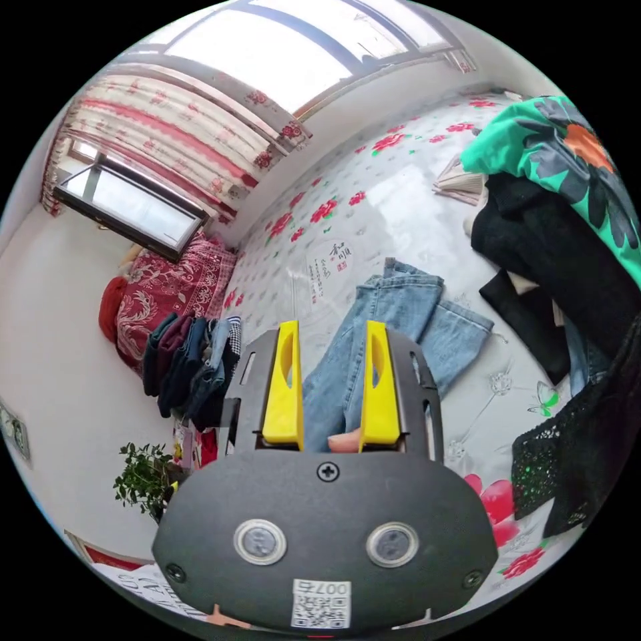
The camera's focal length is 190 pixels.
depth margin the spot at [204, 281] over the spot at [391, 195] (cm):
62
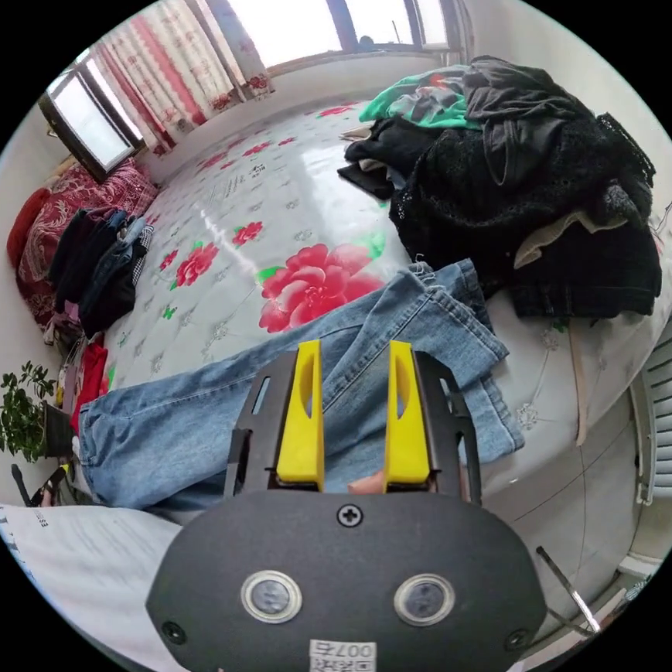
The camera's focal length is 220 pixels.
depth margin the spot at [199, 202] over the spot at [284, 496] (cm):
62
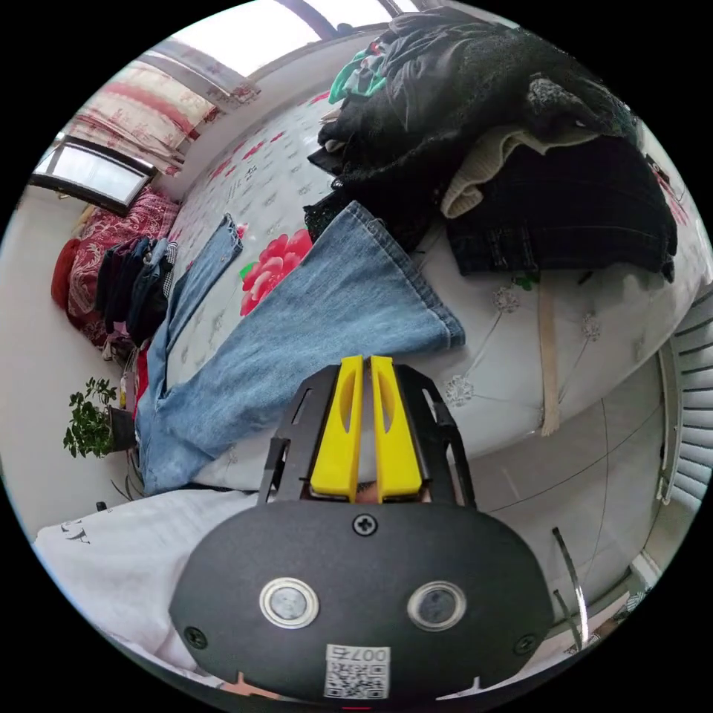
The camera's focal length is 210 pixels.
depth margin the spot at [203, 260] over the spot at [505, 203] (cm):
36
